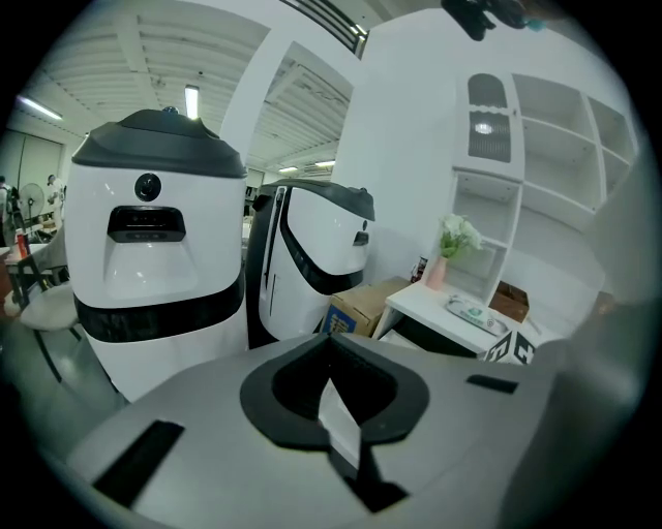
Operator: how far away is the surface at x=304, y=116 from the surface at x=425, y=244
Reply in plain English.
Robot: My estimate is 112.0 inches.
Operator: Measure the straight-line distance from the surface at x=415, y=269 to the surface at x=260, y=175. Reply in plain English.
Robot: My estimate is 207.2 inches.
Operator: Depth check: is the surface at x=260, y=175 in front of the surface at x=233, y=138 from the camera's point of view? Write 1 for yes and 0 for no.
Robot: 0
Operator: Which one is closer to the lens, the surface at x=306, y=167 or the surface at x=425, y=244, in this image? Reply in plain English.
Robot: The surface at x=425, y=244, it seems.
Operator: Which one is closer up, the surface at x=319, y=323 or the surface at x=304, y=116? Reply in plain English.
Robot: The surface at x=319, y=323 is closest.
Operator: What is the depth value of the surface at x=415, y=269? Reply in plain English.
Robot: Depth: 30.1 inches.
